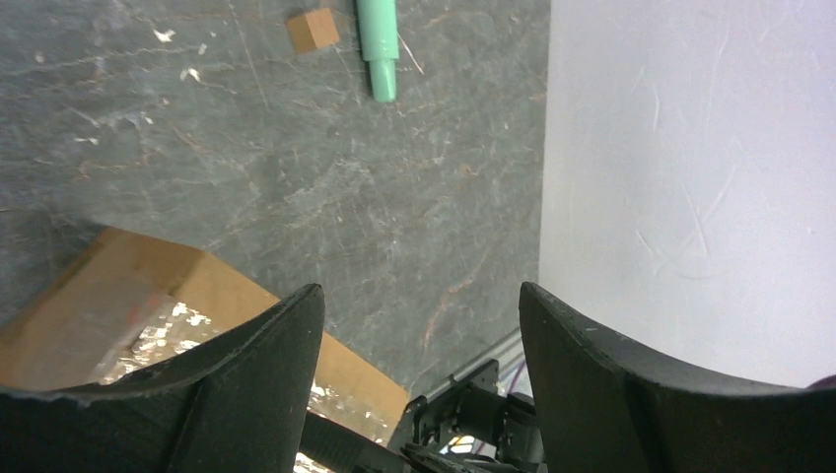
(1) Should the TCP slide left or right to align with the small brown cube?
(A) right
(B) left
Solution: B
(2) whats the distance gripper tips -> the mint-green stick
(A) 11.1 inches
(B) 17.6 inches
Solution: A
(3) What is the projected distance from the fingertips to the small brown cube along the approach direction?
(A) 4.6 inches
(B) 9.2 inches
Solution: B
